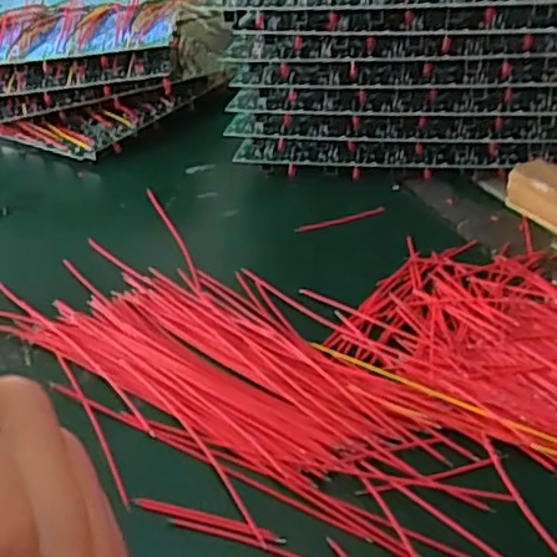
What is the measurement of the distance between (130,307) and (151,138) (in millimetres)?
176

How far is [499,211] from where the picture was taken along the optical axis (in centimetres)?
37.3

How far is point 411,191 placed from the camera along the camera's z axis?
1.307 ft

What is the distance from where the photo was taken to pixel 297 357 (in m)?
0.287

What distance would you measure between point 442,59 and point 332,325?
0.144 metres

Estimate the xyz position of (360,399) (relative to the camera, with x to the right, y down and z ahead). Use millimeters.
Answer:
(28, 42, 265)

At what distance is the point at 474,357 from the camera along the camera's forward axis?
10.91 inches

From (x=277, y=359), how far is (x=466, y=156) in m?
0.164

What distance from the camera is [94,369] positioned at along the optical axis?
294 mm

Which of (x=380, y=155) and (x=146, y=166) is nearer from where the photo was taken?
(x=380, y=155)

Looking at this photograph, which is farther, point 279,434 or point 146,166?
point 146,166

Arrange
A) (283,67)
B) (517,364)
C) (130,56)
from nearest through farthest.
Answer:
(517,364)
(283,67)
(130,56)

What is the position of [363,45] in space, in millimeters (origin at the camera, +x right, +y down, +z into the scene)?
(40, -111, 362)

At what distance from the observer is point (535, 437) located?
0.800 feet

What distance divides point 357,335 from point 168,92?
251mm

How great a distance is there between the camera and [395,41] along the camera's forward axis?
1.167 ft

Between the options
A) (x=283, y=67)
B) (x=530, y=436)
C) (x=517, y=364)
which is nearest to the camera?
(x=530, y=436)

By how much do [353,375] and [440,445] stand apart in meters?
0.040

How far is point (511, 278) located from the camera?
1.035 feet

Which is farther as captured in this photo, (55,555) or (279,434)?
(279,434)

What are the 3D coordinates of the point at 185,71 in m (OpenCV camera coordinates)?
(-0.061, -0.135, 0.495)

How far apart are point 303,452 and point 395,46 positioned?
203 millimetres

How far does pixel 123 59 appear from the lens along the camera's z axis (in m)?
0.446
